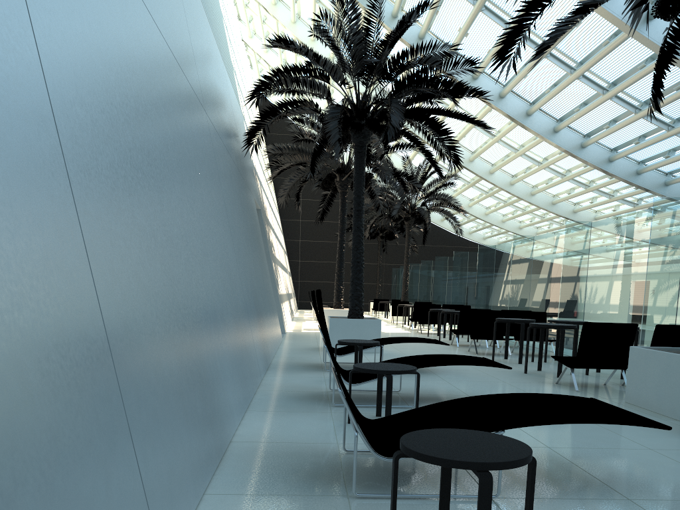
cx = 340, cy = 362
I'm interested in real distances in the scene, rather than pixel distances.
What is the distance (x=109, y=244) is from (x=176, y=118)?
8.97ft

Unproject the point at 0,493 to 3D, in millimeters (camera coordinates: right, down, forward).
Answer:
(-776, 298, 1323)

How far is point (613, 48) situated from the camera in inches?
487

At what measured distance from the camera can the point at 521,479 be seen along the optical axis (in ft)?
12.1

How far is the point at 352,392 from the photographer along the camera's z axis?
6.70 meters

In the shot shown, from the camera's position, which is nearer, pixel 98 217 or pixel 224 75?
pixel 98 217

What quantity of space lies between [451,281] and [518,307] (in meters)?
7.80

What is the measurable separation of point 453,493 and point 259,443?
5.20ft

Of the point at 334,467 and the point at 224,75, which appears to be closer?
the point at 334,467

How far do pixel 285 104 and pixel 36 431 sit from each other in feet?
34.5

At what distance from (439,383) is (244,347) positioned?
2760mm

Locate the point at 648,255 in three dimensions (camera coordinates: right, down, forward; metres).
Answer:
(4.45, -1.55, 8.35)

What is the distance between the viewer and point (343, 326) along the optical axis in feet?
36.4

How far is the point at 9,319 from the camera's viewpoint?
151cm

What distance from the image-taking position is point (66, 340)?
1.83 meters

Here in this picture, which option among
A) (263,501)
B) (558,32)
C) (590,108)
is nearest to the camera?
(263,501)

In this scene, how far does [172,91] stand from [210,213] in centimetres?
115

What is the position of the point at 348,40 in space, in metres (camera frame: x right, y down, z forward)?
(0.14, -5.49, 9.85)

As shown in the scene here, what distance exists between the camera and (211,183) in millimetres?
6118

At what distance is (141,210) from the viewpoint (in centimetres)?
304

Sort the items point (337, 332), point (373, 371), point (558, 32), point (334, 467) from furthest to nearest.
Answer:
point (337, 332) > point (558, 32) > point (373, 371) > point (334, 467)

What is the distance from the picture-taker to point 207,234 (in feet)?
16.9

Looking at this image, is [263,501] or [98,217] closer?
[98,217]
